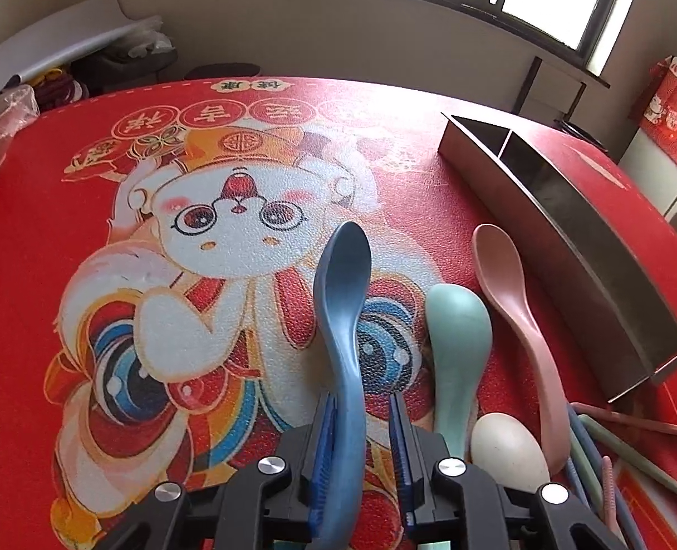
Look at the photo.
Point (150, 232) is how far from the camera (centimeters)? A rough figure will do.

The camera sees point (150, 232) at a depth of 18 centimeters.

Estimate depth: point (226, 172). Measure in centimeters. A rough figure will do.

Relative to the camera, point (226, 172) sits at a depth of 23 centimeters.

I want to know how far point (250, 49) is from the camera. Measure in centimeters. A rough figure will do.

Along the camera's viewing axis, point (250, 49) is 92 centimeters out.

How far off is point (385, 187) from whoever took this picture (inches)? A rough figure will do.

The distance between the lens and point (385, 187) is 10 inches.

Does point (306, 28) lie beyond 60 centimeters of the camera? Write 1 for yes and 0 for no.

1

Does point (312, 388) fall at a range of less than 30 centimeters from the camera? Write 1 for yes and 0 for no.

1

